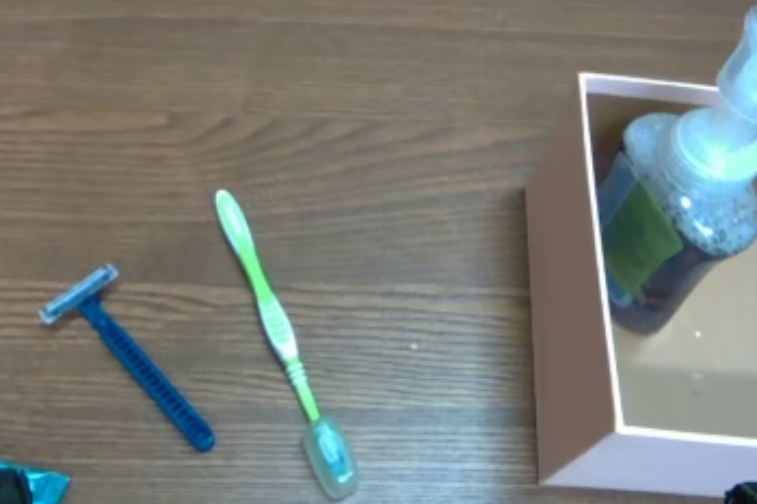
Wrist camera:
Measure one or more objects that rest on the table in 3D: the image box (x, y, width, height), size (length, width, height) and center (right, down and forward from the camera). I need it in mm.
1. green toothbrush: [216, 190, 143, 310], [185, 18, 23], [-53, 40, 371] mm
2. blue razor: [39, 264, 175, 188], [112, 40, 17], [-118, 53, 360] mm

